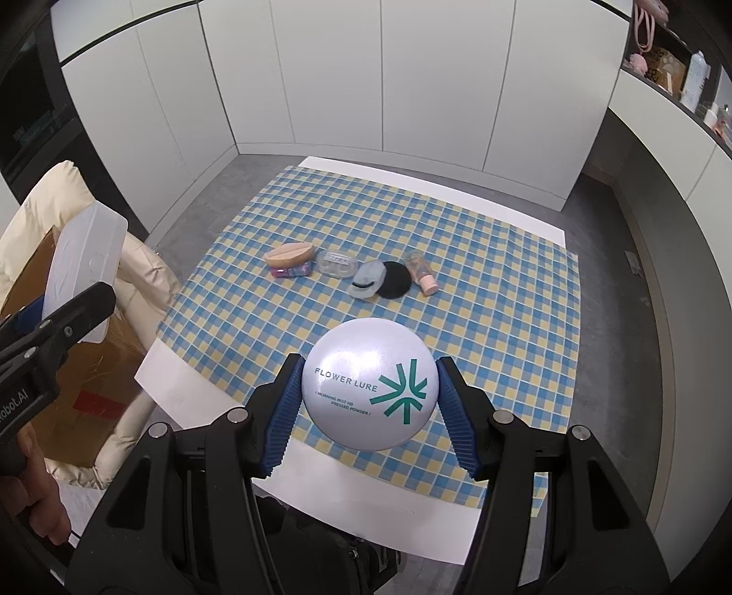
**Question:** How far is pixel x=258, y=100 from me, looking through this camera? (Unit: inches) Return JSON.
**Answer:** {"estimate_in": 43.6}

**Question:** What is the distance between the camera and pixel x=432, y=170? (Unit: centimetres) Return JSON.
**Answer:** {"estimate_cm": 121.5}

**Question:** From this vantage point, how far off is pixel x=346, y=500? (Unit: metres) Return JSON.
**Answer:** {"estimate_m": 0.236}

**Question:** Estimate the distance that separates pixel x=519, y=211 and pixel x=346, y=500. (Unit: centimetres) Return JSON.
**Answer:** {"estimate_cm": 126.1}

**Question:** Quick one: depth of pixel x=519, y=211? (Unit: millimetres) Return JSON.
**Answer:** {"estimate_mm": 1106}

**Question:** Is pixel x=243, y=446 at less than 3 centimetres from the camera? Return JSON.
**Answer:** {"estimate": false}

